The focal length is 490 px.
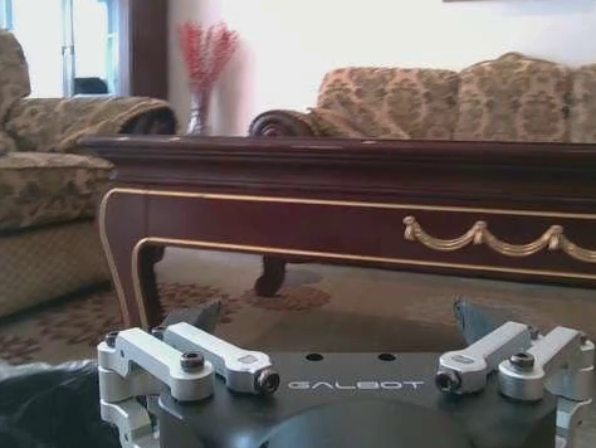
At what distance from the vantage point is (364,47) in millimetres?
2864

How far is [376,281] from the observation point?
6.164 feet

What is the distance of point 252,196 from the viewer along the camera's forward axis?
0.882m

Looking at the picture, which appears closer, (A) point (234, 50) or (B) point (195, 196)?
(B) point (195, 196)

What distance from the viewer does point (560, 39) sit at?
2.512 metres

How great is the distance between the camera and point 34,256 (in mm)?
1365

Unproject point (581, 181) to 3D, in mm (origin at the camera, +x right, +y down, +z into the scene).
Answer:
(416, -62, 702)

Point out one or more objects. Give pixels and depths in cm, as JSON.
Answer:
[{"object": "table", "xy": [421, 188], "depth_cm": 78.2}]

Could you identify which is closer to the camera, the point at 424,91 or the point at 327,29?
the point at 424,91

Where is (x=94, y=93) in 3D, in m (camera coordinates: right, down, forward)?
(-1.277, -0.822, 3.089)

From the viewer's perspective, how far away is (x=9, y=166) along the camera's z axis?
1.220 m

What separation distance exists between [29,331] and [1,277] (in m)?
0.159

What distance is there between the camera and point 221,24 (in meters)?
3.138

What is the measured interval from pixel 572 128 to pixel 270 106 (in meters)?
1.695

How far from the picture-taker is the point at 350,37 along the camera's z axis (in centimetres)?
288.1

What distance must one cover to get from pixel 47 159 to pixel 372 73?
1767 millimetres

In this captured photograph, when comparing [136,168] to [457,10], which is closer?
[136,168]

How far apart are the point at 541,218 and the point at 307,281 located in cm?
120.0
